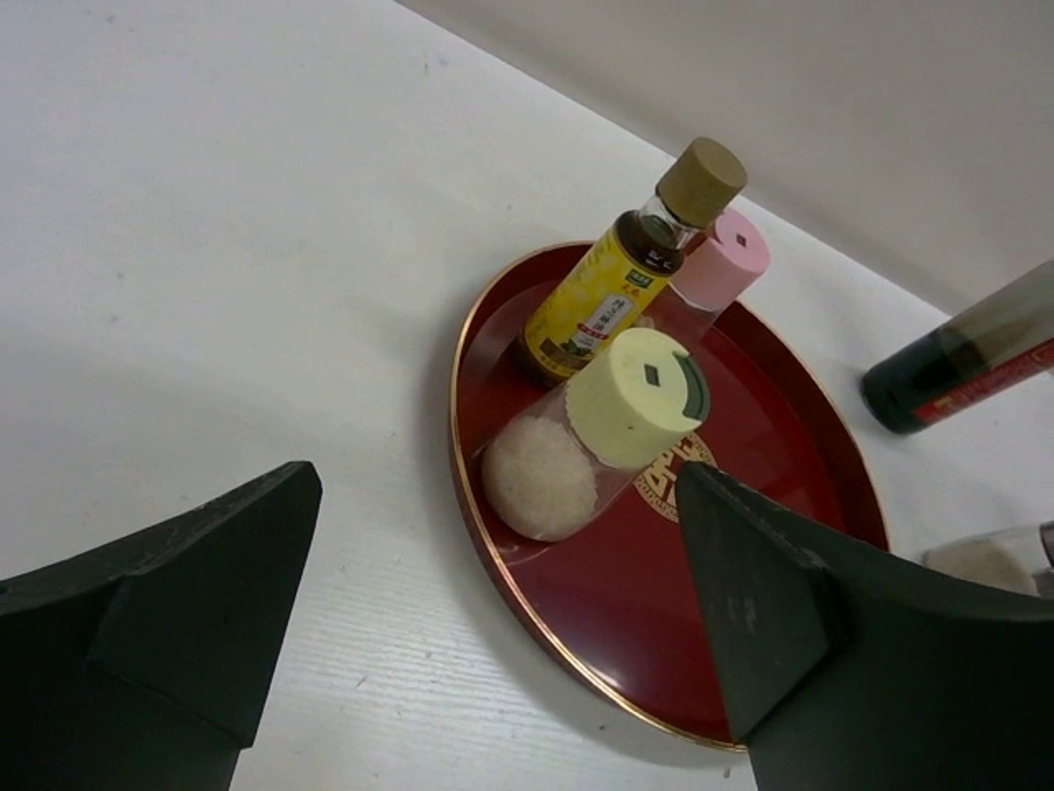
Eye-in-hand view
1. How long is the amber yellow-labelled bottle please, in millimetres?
I'd put the amber yellow-labelled bottle at 145 mm.
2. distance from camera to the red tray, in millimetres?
I'd say 313 mm.
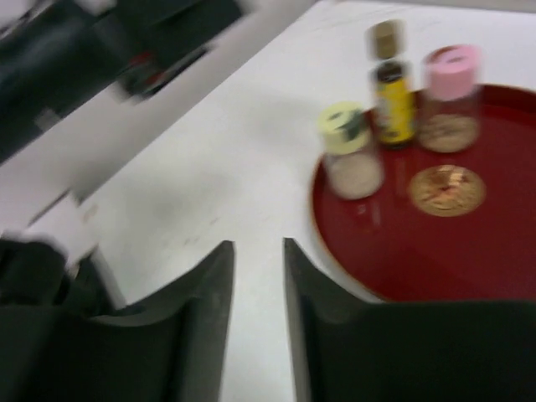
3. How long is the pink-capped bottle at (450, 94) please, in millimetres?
I'd put the pink-capped bottle at (450, 94) at 114 mm.
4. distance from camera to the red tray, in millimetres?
I'd say 335 mm.
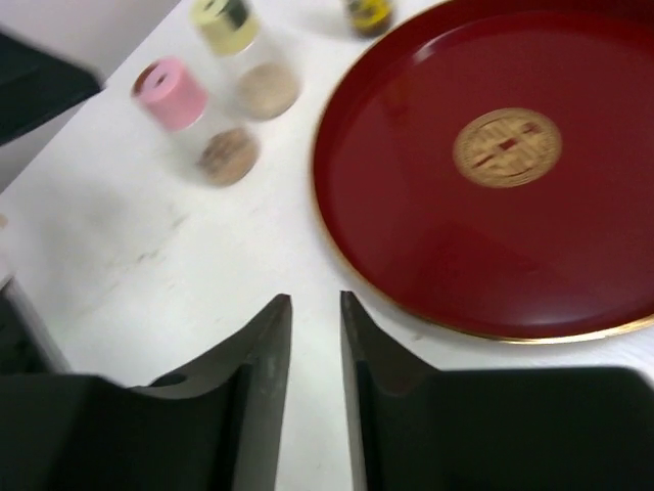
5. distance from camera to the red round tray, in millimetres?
I'd say 304 mm.
